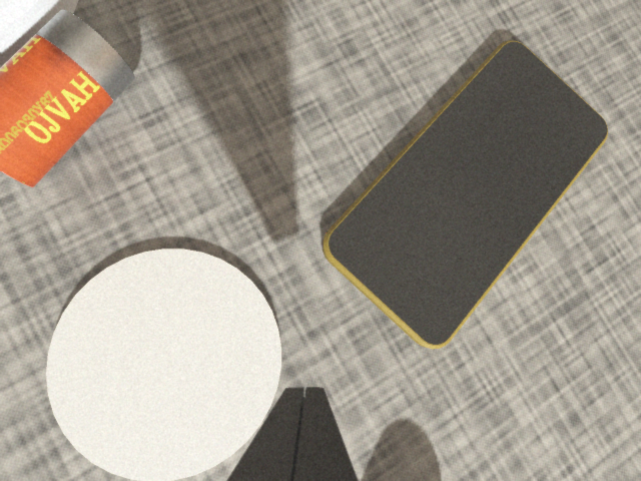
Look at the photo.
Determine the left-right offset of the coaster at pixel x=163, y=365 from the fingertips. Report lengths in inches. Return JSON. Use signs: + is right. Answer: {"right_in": -2.3}
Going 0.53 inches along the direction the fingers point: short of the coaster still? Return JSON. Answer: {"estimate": true}
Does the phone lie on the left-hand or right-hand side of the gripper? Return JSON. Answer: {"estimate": "right"}
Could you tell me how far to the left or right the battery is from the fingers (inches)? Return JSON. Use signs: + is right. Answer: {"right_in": -3.6}
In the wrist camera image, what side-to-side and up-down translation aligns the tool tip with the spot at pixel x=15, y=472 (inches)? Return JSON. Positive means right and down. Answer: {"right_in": -4.4, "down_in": 1.6}
